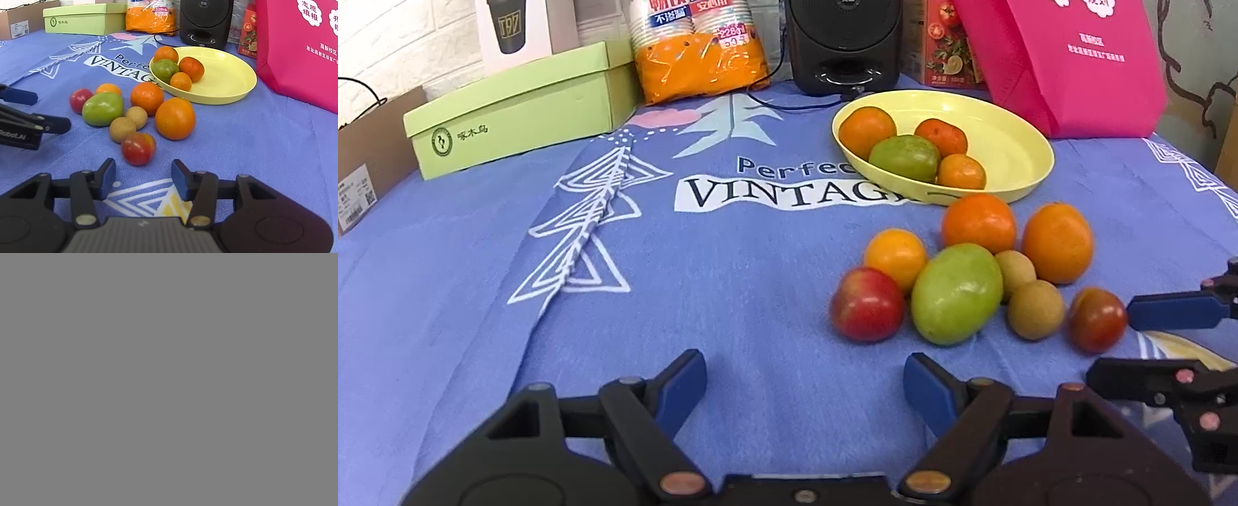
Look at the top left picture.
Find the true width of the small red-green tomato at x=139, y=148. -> Roughly 1.2 in.
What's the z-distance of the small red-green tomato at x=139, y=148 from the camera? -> Roughly 6.3 in.
